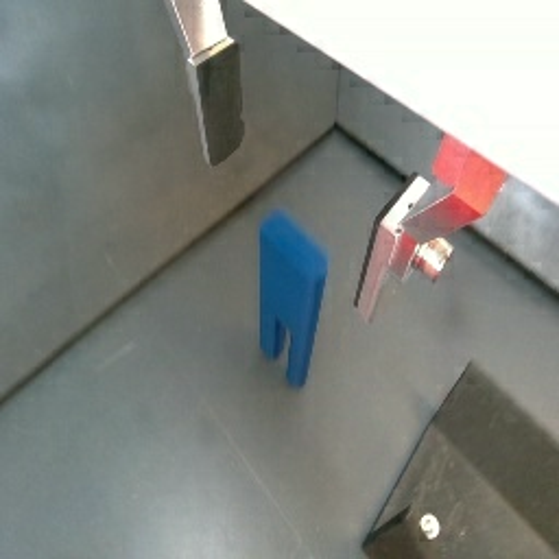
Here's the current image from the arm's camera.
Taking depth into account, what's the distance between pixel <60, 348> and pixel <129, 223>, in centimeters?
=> The distance is about 8.4 centimeters.
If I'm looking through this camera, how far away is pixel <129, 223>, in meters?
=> About 0.264 meters from the camera.
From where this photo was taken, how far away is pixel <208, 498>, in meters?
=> 0.209 meters, roughly.
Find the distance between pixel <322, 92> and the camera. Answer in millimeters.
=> I'd estimate 361 millimeters.
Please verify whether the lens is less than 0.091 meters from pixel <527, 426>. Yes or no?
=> no
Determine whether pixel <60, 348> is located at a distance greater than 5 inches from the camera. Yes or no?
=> yes
